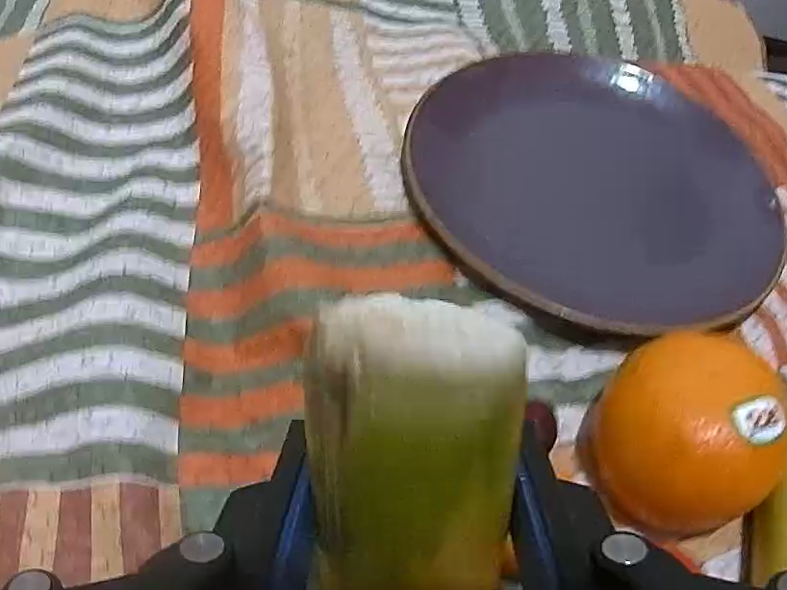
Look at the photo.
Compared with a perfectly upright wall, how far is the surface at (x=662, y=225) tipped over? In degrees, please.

86

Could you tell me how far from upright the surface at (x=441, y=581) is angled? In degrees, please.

38

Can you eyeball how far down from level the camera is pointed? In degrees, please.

50

